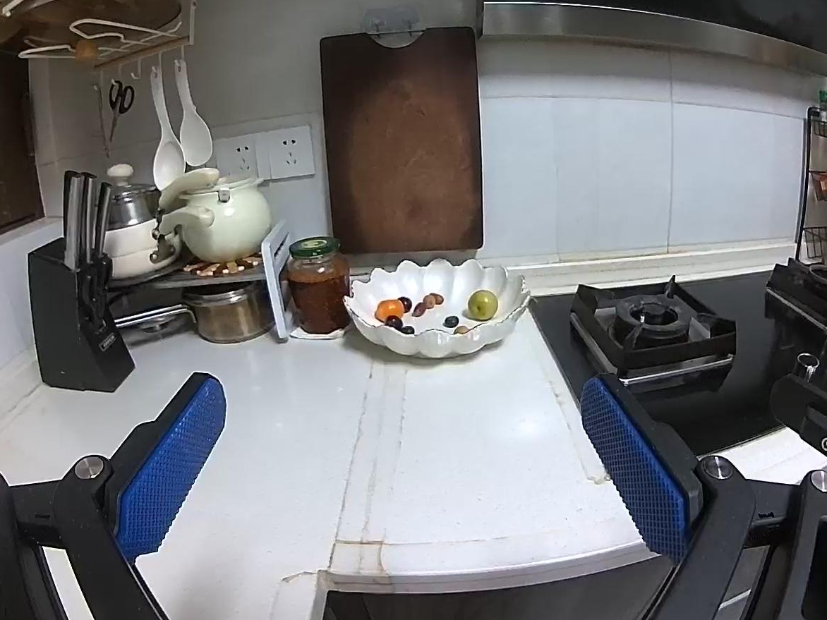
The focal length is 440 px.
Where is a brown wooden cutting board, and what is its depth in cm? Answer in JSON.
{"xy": [401, 111], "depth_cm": 71.1}
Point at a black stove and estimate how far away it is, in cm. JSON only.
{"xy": [719, 405], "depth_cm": 39.7}
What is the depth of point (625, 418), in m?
0.087
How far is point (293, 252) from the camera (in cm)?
66.7
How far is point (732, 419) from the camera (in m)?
0.367
